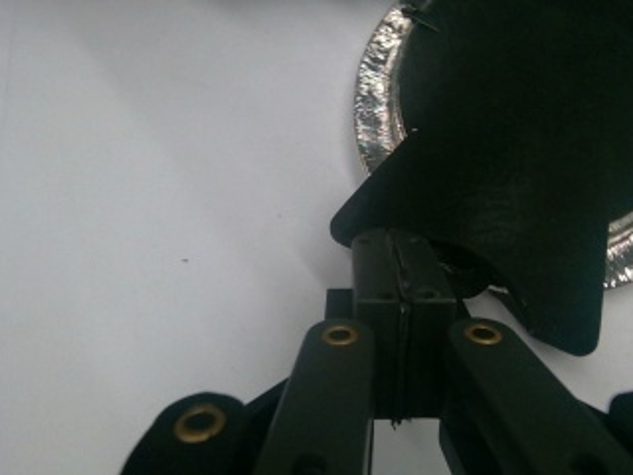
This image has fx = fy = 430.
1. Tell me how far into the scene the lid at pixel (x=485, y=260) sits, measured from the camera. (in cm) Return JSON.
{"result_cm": 9.4}
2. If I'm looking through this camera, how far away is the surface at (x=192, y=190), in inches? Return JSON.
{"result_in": 5.2}
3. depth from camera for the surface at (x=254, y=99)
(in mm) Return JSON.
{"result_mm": 150}
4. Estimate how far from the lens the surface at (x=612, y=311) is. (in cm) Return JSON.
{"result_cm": 11.5}
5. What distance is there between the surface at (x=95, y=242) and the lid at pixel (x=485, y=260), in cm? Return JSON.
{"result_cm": 10.4}
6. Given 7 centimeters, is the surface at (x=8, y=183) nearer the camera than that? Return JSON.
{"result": false}
